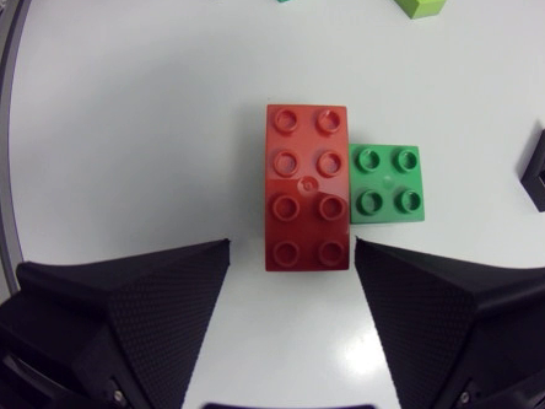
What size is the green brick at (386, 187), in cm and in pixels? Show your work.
True span ≈ 3.0 cm
Edge pixels: (386, 146), (387, 223)
Apparent span = sqrt((387 - 386)^2 + (223 - 146)^2) = 77 px
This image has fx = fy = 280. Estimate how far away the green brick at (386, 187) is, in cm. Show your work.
Distance from the camera = focal length * true span / apparent span = 280 * 3.0 / 77 = 10.9 cm
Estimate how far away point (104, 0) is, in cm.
17.5
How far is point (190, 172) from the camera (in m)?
0.142
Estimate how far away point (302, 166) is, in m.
0.102
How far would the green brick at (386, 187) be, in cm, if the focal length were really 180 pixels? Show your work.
Distance from the camera = focal length * true span / apparent span = 180 * 3.0 / 77 = 7.0 cm
